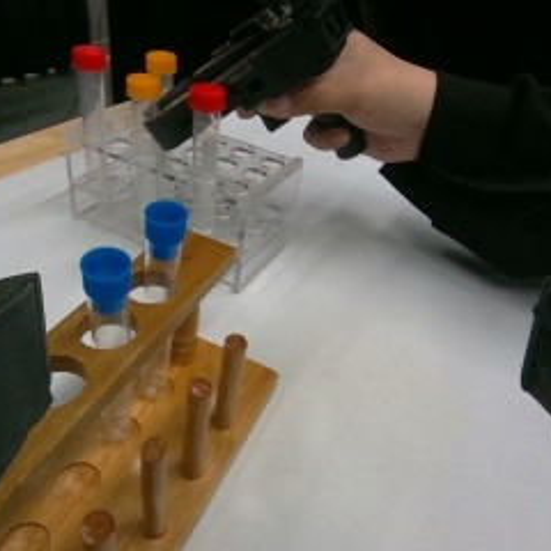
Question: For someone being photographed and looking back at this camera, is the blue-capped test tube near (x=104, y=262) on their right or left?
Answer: Right.

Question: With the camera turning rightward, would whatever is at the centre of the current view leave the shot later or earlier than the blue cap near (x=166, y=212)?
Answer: Later.

